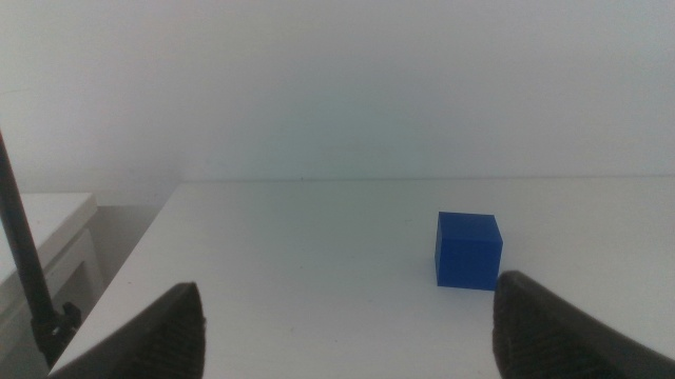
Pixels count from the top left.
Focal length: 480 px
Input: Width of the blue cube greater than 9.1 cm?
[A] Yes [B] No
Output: B
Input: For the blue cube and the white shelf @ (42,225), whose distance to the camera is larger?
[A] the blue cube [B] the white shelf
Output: B
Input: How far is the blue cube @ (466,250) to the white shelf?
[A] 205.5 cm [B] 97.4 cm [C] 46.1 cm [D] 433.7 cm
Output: C
